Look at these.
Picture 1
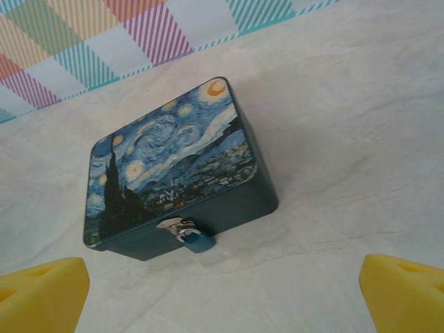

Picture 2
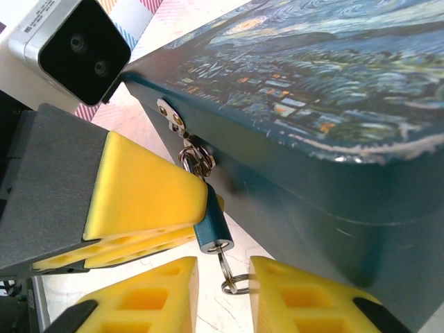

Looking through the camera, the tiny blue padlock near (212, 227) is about 0.10 m away.
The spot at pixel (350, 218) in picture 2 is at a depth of 0.05 m.
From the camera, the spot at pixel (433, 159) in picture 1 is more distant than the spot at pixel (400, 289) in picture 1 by 0.15 m.
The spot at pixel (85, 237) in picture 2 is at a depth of 0.08 m.
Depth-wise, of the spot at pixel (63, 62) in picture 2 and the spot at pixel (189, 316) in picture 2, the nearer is the spot at pixel (189, 316) in picture 2.
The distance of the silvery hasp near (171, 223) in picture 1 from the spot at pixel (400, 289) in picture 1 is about 0.18 m.
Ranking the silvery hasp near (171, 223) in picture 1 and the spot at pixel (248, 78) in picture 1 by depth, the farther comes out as the spot at pixel (248, 78) in picture 1.
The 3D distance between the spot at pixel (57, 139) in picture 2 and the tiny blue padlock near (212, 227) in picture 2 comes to 0.06 m.
